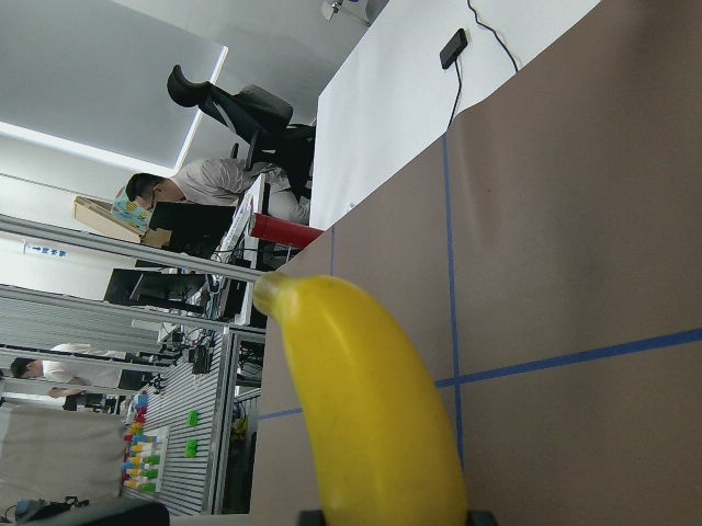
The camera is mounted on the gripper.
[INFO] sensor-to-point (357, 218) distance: 105.4 centimetres.
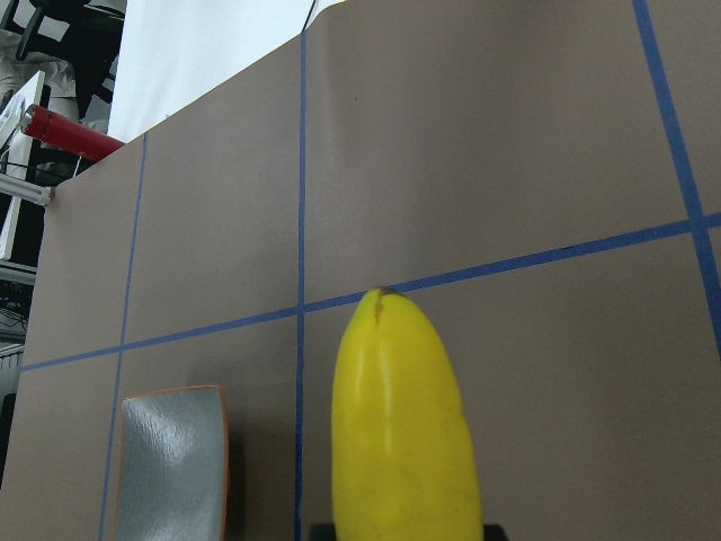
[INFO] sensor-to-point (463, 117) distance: 52.9 centimetres.
